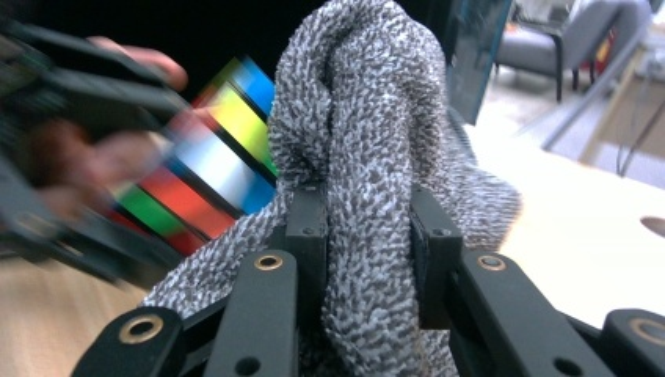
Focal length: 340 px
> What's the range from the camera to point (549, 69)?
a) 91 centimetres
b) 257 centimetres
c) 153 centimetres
b) 257 centimetres
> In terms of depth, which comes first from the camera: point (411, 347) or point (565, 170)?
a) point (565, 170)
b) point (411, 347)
b) point (411, 347)
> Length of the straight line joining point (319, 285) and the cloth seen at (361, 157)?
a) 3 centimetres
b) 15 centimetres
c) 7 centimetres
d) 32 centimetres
a) 3 centimetres
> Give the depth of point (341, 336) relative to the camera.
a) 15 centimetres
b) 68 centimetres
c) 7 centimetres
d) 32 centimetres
c) 7 centimetres
